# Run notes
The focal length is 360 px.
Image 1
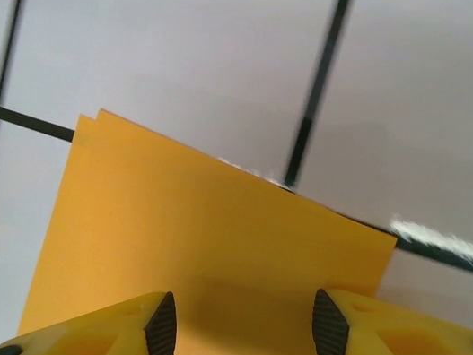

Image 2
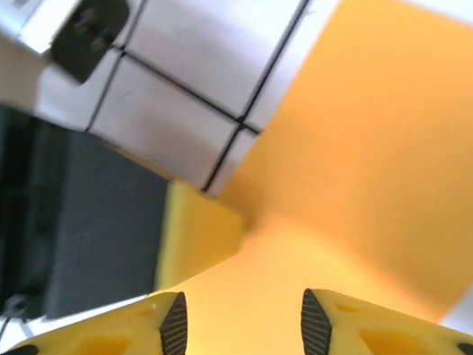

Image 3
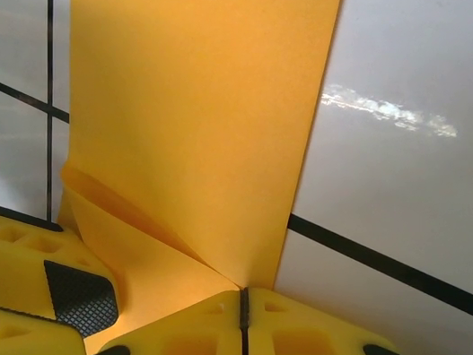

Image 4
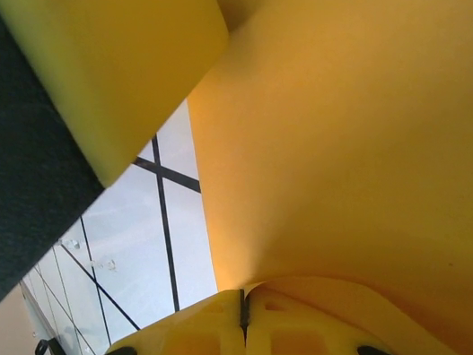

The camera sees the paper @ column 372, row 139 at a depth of 0.060 meters.
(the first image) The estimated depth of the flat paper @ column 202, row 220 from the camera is 0.101 meters.
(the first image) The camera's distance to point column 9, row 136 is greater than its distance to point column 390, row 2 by 0.030 meters.
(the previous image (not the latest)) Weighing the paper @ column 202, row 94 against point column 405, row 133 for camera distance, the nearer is point column 405, row 133.
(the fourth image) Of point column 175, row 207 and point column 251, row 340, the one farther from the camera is point column 175, row 207.
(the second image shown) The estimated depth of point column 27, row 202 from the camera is 0.113 meters.
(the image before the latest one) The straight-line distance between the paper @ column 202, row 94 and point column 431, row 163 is 0.057 meters.
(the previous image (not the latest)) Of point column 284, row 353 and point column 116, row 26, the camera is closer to point column 284, row 353.
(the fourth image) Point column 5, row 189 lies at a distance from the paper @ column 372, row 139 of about 0.055 meters.
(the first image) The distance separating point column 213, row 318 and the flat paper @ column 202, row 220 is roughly 0.028 meters.
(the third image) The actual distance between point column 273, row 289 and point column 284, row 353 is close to 0.021 meters.
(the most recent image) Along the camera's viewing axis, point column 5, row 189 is 0.044 meters out.
